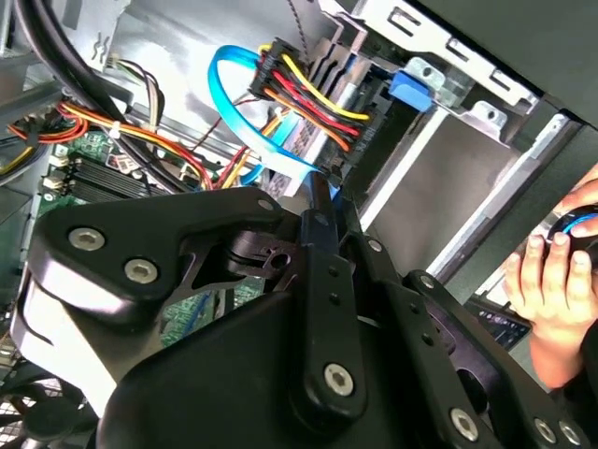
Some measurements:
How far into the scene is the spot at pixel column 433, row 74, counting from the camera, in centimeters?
I'd say 14.6 cm.

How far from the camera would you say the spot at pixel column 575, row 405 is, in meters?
0.476 m, roughly.

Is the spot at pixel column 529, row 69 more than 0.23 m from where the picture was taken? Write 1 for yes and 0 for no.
0

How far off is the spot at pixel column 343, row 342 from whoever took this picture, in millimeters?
I'd say 72 mm.

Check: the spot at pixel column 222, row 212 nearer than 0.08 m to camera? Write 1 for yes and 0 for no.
0

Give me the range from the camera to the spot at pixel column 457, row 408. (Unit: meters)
Roughly 0.068 m from the viewpoint.

